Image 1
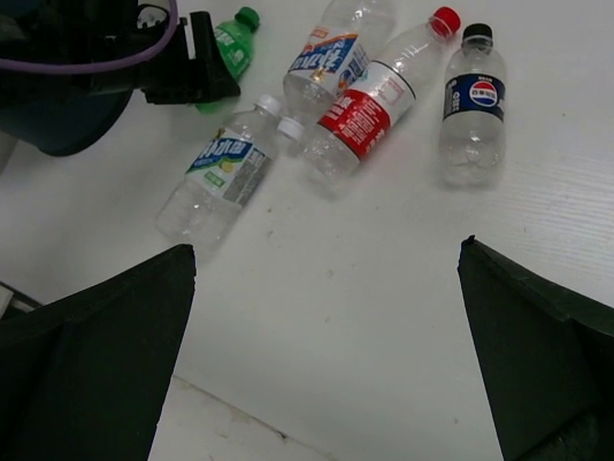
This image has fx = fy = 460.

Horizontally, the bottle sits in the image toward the right.
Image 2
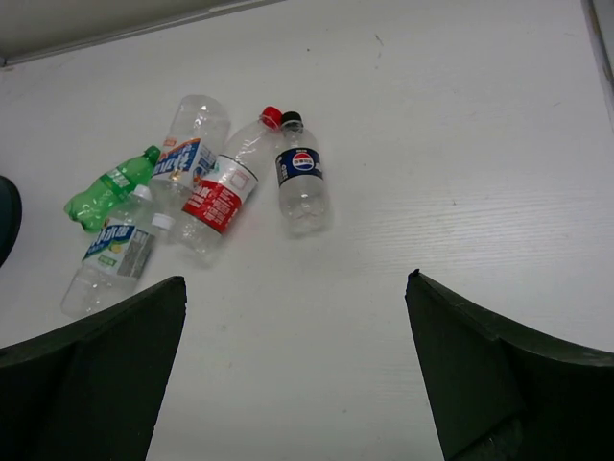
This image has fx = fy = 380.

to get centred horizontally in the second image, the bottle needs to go right.
